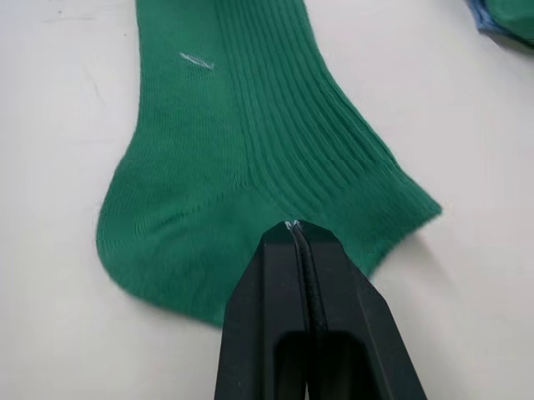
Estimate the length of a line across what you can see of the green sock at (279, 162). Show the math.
Actual size ~ 9.2 cm
Opposite edges: (120, 162), (395, 162)
Size in pixels = 395 - 120 = 275 px
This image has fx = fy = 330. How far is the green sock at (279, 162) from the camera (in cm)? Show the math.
Distance = focal length * actual size / size in pixels = 330 * 9.2 / 275 = 11.0 cm
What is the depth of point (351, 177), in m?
0.107
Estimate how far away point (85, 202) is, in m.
0.104
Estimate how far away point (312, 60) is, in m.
0.131
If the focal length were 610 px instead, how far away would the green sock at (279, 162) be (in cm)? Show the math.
Distance = focal length * actual size / size in pixels = 610 * 9.2 / 275 = 20.4 cm
